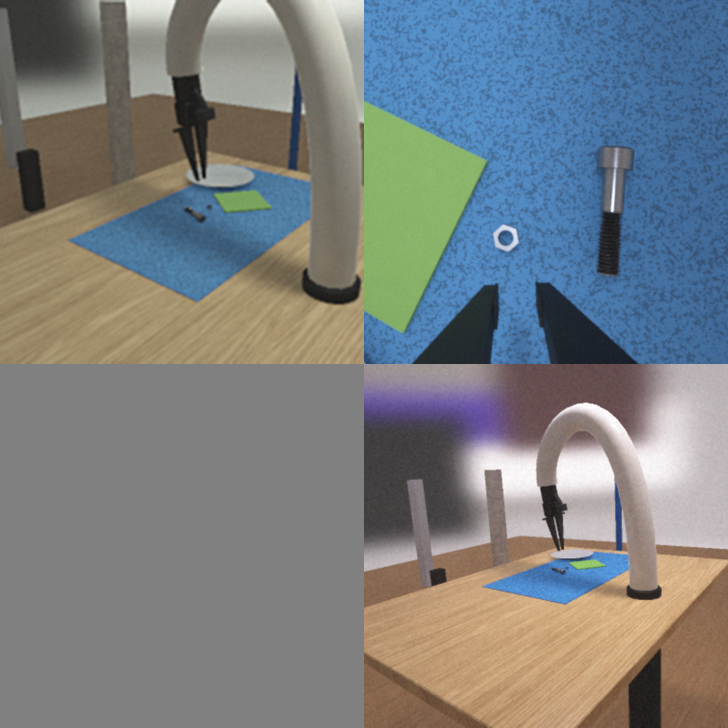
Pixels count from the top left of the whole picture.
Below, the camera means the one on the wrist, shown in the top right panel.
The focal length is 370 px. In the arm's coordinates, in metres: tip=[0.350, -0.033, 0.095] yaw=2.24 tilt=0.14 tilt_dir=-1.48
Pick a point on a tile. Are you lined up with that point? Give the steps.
Tile: pixel (370, 206)
Going straight down, the gripper lands at: (530, 261)
Offset right in the picture ≈ -0.092 m
Offset up in the picture ≈ 0.034 m
Picture right, in the arm's axes = (cos(yaw), sin(yaw)) = (cos(2.24), sin(2.24)) = (-0.620, 0.784)
Picture up, in the arm's axes = (-sin(yaw), cos(yaw)) = (-0.784, -0.620)
Move = offset right · picture right + offset up · picture up = -0.092 · (-0.620, 0.784) + 0.034 · (-0.784, -0.620) = (0.030, -0.093) m
Target = tip + move = (0.350, -0.033) + (0.030, -0.093) = (0.380, -0.126) m
Distance to move = √(0.030² + (-0.093)²) = 0.098 m
Lined up (within 0.02 m)? 0.098 ≥ 0.02, so no
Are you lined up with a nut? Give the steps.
Nut: pixel (499, 241)
Going straight down, the gripper lands at: (530, 261)
Offset right in the picture ≈ -0.016 m
Offset up in the picture ≈ 0.012 m
Picture right, in the arm's axes = (cos(yaw), sin(yaw)) = (cos(2.24), sin(2.24)) = (-0.620, 0.784)
Picture up, in the arm's axes = (-sin(yaw), cos(yaw)) = (-0.784, -0.620)
Move = offset right · picture right + offset up · picture up = -0.016 · (-0.620, 0.784) + 0.012 · (-0.784, -0.620) = (0.001, -0.020) m
Target = tip + move = (0.350, -0.033) + (0.001, -0.020) = (0.351, -0.053) m
Distance to move = √(0.001² + (-0.020)²) = 0.02002 m
Lined up (within 0.02 m)? 0.02002 ≥ 0.02, so no
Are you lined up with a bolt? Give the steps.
Bolt: pixel (611, 205)
Going straight down, the gripper lands at: (530, 261)
Offset right in the picture ≈ 0.044 m
Offset up in the picture ≈ 0.029 m
Picture right, in the arm's axes = (cos(yaw), sin(yaw)) = (cos(2.24), sin(2.24)) = (-0.620, 0.784)
Picture up, in the arm's axes = (-sin(yaw), cos(yaw)) = (-0.784, -0.620)
Move = offset right · picture right + offset up · picture up = 0.044 · (-0.620, 0.784) + 0.029 · (-0.784, -0.620) = (-0.050, 0.017) m
Target = tip + move = (0.350, -0.033) + (-0.050, 0.017) = (0.300, -0.016) m
Distance to move = √((-0.050)² + 0.017²) = 0.053 m
Lined up (within 0.02 m)? 0.053 ≥ 0.02, so no
